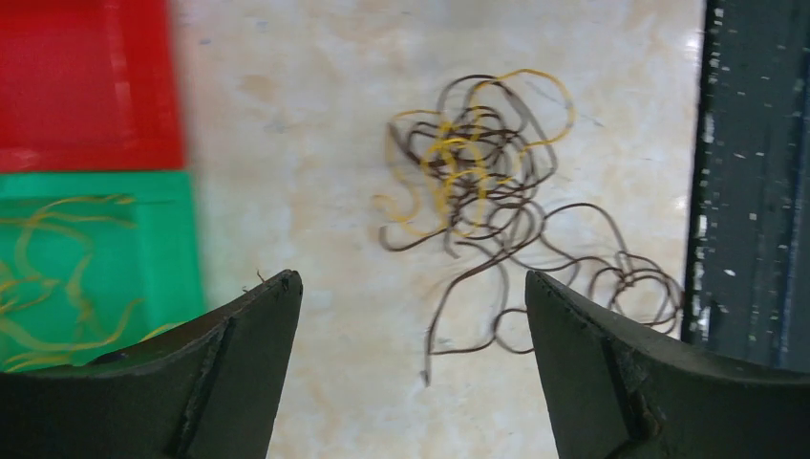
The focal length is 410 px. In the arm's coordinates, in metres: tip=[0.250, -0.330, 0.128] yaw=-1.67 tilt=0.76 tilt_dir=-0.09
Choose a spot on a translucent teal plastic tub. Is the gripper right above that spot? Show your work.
Translucent teal plastic tub: pixel (99, 268)
Where the gripper would land: (413, 241)
Offset right in the picture ≈ -0.191 m
Offset up in the picture ≈ -0.016 m
Picture right, in the arm's axes = (cos(yaw), sin(yaw)) = (cos(-1.67), sin(-1.67)) = (-0.099, -0.995)
Picture up, in the arm's axes = (-sin(yaw), cos(yaw)) = (0.995, -0.099)
Move = offset right × picture right + offset up × picture up = -0.191 × (-0.099, -0.995) + (-0.016) × (0.995, -0.099) = (0.003, 0.192) m
Target = tip + move = (0.250, -0.330) + (0.003, 0.192) = (0.253, -0.138) m
Length of the move = √(0.003² + 0.192²) = 0.192 m
Lined up (within 0.02 m)? 0.192 ≥ 0.02, so no
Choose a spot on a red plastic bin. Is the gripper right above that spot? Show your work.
Red plastic bin: pixel (88, 95)
Where the gripper would land: (413, 241)
Offset right in the picture ≈ -0.190 m
Offset up in the picture ≈ 0.086 m
Picture right, in the arm's axes = (cos(yaw), sin(yaw)) = (cos(-1.67), sin(-1.67)) = (-0.099, -0.995)
Picture up, in the arm's axes = (-sin(yaw), cos(yaw)) = (0.995, -0.099)
Move = offset right × picture right + offset up × picture up = -0.190 × (-0.099, -0.995) + 0.086 × (0.995, -0.099) = (0.104, 0.181) m
Target = tip + move = (0.250, -0.330) + (0.104, 0.181) = (0.354, -0.149) m
Length of the move = √(0.104² + 0.181²) = 0.209 m
Lined up (within 0.02 m)? 0.209 ≥ 0.02, so no
